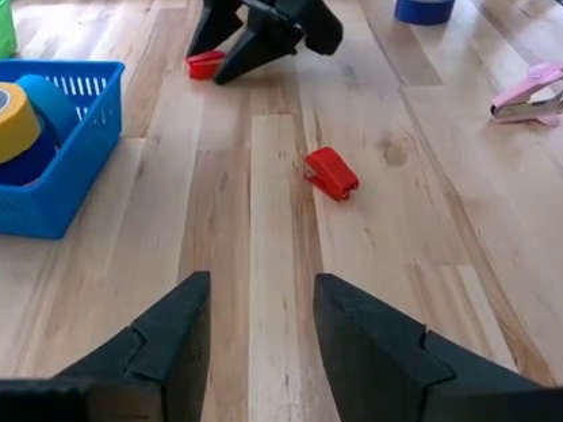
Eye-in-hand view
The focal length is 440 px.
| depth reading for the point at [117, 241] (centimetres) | 28 |
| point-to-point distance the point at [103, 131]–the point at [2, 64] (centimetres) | 11 |
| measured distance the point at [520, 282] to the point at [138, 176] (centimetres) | 27 |
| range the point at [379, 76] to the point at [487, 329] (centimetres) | 29 |
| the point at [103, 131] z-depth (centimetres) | 33 |
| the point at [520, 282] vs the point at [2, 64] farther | point at [2, 64] |
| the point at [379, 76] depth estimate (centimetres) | 46 |
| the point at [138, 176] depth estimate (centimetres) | 34 |
